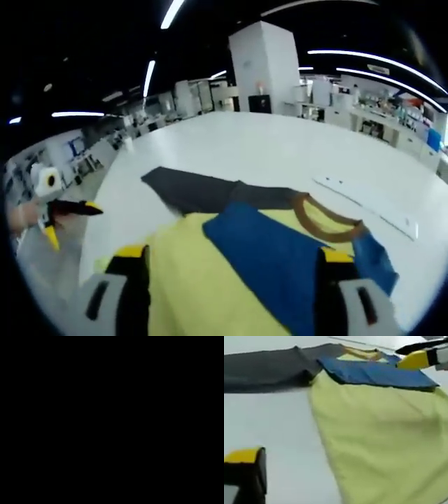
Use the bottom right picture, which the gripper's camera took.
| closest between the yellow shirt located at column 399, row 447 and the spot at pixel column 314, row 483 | the spot at pixel column 314, row 483 |
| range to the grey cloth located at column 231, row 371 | 259 millimeters |
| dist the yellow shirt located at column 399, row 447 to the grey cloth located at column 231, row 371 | 288 millimeters |
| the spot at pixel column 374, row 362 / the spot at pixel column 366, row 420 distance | 232 millimeters |
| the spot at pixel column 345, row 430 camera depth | 251 millimeters |
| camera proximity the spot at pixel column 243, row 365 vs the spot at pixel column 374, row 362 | the spot at pixel column 243, row 365 |
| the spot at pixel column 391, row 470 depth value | 217 millimeters |
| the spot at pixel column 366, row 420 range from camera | 275 millimeters |
